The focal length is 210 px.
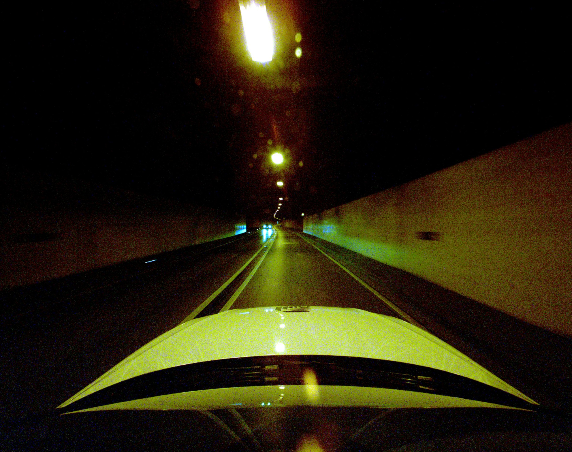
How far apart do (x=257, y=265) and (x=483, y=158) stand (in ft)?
21.9

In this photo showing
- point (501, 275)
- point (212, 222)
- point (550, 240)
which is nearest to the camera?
point (550, 240)

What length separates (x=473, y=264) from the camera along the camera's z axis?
3962 millimetres

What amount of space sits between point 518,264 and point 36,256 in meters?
9.77

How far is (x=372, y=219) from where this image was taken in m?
8.71

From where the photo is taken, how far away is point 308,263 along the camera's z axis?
8284 mm

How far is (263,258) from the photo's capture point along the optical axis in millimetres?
9528

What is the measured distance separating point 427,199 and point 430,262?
152cm

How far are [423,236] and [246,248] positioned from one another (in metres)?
9.72

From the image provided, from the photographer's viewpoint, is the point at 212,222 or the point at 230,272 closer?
the point at 230,272

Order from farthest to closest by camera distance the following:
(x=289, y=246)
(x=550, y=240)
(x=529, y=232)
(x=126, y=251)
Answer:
(x=289, y=246)
(x=126, y=251)
(x=529, y=232)
(x=550, y=240)

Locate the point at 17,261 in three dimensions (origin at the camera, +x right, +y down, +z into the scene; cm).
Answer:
(-618, 82, 486)

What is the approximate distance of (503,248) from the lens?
3.40m

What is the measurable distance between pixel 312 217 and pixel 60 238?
77.9 feet

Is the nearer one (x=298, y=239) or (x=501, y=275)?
(x=501, y=275)

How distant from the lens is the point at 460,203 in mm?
4297

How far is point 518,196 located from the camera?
3.18m

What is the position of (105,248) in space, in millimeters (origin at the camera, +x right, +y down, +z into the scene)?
(-6182, 778, 7167)

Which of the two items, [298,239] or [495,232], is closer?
[495,232]

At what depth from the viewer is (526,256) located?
3.07 metres

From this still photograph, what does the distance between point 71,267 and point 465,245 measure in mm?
9796

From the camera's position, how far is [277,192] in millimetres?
24765

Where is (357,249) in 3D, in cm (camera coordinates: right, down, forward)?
(333, 119, 1058)
